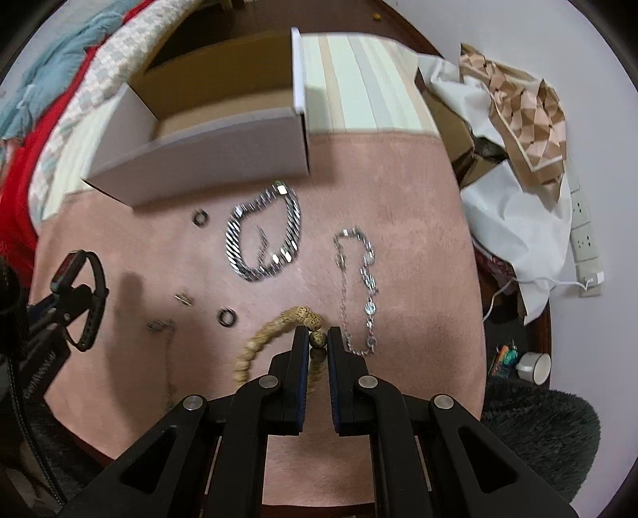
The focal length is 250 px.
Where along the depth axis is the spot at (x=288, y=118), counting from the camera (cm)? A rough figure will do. 11 centimeters
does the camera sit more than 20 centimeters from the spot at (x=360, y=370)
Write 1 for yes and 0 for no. 0
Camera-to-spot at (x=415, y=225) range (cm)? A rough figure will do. 17 centimeters
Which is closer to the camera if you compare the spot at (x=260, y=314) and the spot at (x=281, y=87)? The spot at (x=260, y=314)
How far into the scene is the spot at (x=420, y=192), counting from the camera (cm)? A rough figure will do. 18 centimeters
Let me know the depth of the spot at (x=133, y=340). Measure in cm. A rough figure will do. 17 centimeters
